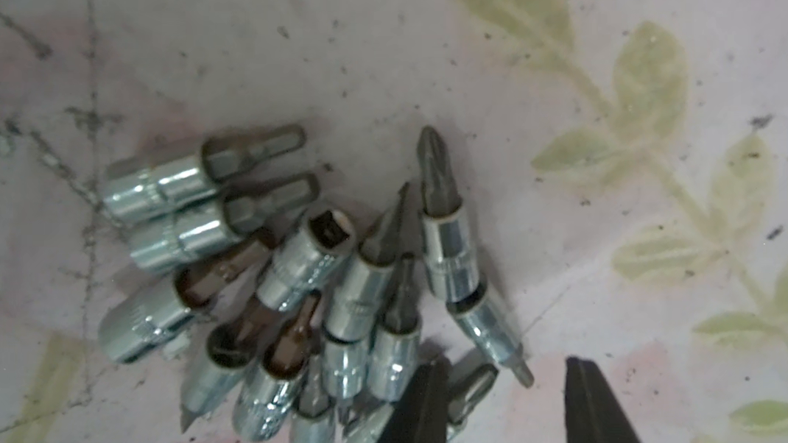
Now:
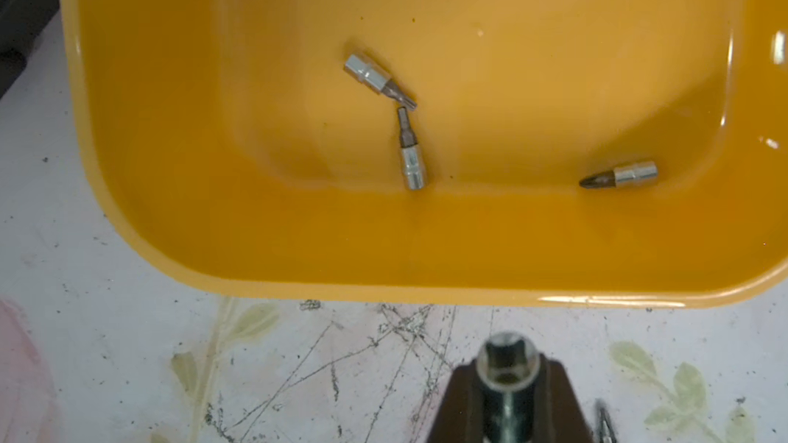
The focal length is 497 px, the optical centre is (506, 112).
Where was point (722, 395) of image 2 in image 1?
[723, 109]
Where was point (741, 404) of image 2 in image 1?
[760, 130]
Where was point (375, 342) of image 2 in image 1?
out of view
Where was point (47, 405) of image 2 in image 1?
out of view
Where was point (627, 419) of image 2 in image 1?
[496, 157]
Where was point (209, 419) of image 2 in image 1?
out of view
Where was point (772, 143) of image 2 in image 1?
out of view
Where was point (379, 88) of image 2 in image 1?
out of view
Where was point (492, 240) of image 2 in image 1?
out of view
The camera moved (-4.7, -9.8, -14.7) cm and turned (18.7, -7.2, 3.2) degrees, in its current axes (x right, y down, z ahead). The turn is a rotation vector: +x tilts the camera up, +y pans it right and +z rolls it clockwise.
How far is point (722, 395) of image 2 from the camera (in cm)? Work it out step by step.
Same point in image 1: (723, 109)
Lens distortion: small, but non-square pixels can throw off triangulation
Depth by eye ≈ 23.4 cm
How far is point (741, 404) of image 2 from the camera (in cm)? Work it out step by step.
Same point in image 1: (760, 130)
Lens distortion: small, but non-square pixels can throw off triangulation
Depth by eye ≈ 23.4 cm
